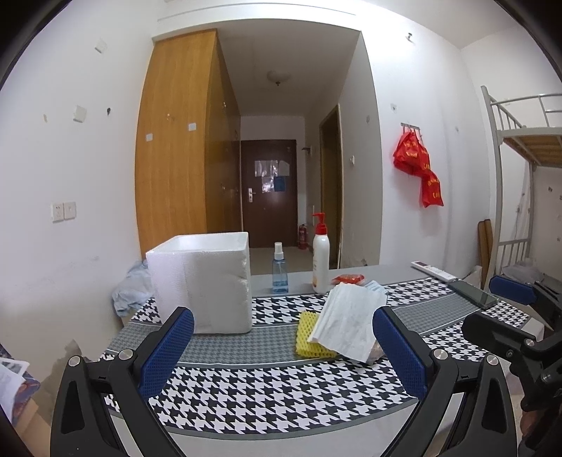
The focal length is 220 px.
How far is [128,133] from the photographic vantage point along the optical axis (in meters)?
1.126

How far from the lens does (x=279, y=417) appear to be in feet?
0.641

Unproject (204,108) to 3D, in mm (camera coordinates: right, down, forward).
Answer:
(-570, -984, 1271)

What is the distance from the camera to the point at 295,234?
4.130m

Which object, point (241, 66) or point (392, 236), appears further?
point (241, 66)

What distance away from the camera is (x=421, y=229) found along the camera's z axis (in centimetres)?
151.4

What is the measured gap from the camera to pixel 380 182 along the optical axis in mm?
1437

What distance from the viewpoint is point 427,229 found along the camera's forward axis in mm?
1518

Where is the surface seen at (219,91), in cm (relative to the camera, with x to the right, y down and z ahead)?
(-59.6, -143.1, 158.6)

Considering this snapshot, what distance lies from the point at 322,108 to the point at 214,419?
10.703 feet

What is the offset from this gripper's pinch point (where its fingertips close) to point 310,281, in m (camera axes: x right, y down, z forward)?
(0.080, 0.070, 0.481)

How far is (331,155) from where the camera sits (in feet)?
9.130

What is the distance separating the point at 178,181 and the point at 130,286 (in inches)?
31.23

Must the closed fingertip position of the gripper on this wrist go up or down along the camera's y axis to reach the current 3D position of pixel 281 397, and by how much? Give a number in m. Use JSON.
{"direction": "down", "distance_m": 0.162}

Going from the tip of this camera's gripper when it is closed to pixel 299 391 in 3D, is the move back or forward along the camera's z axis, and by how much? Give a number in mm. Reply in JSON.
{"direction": "forward", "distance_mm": 107}

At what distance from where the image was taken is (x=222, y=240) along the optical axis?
0.485 meters

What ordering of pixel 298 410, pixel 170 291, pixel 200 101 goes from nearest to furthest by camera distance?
pixel 298 410
pixel 170 291
pixel 200 101

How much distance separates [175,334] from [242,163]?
4.040 metres

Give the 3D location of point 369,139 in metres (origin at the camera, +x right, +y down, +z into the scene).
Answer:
(0.706, -0.853, 1.508)

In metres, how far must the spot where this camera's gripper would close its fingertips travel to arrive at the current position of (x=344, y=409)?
0.195

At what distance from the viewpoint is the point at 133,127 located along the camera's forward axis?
3.828 feet

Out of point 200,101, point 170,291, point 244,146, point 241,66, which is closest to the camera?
point 170,291

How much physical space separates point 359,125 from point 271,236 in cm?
276.8

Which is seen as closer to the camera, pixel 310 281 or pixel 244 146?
pixel 310 281

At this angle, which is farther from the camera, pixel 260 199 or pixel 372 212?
pixel 260 199

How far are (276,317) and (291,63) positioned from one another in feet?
8.612

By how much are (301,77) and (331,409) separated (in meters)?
3.062
